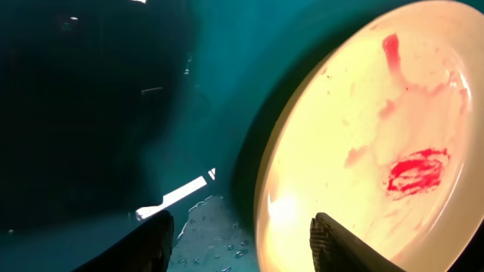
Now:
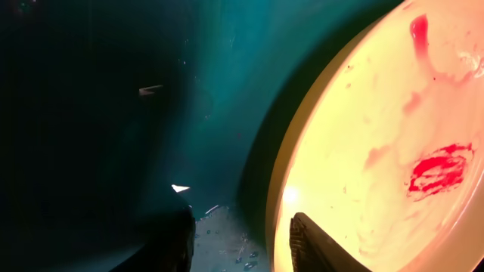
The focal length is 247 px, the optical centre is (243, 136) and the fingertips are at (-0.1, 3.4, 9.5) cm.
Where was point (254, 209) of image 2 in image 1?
[243, 199]
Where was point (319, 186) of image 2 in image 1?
[300, 180]
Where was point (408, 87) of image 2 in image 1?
[383, 95]
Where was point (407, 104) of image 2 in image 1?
[383, 110]
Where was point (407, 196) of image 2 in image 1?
[386, 195]
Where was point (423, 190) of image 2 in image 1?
[402, 190]
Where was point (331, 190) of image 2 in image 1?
[314, 185]
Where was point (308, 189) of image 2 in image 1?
[292, 183]
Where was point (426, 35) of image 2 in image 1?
[398, 50]
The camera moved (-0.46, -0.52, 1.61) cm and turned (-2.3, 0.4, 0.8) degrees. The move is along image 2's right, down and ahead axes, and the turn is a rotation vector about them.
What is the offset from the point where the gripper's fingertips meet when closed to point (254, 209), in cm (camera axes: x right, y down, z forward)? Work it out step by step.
In image 1: (243, 199)
Lens distortion: small
Corrected for the turn = (243, 199) rotated by (2.3, -0.4, -0.8) degrees = (242, 189)
Disparity in y = 189 - 209 = -20 px
Pixels from centre = 189 - 136 = 53 px
Depth = (focal length * move down - pixels from centre * move ahead) / disparity = (247 * (-0.52) - 53 * 1.61) / (-20) = (-128.44 - 85.33) / (-20) = -213.77 / (-20) = 10.7 cm
Right of the camera = (x - centre x) * depth / focal length = (254 - 243) * 10.7 / 247 = 0.5 cm
Down from the camera = (y - centre y) * depth / focal length = (209 - 136) * 10.7 / 247 = 3.2 cm
Offset = (right, down, depth) - fingertips = (0.5, 3.2, 10.7) - (-0.1, 3.4, 9.5) = (0.6, -0.2, 1.2) cm
Between the fingers? maybe
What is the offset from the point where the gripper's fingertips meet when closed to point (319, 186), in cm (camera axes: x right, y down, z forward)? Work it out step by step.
In image 1: (300, 180)
Lens distortion: small
Corrected for the turn = (300, 180) rotated by (2.3, -0.4, -0.8) degrees = (298, 169)
Disparity in x = 298 - 319 = -21 px
Pixels from centre = 298 - 243 = 55 px
Depth = (focal length * move right - pixels from centre * move ahead) / disparity = (247 * (-0.46) - 55 * 1.61) / (-21) = (-113.62 - 88.55) / (-21) = -202.17 / (-21) = 9.6 cm
Right of the camera = (x - centre x) * depth / focal length = (319 - 243) * 9.6 / 247 = 3.0 cm
Down from the camera = (y - centre y) * depth / focal length = (186 - 136) * 9.6 / 247 = 1.9 cm
Offset = (right, down, depth) - fingertips = (3.0, 1.9, 9.6) - (-0.1, 3.4, 9.5) = (3.1, -1.5, 0.1) cm
Between the fingers? maybe
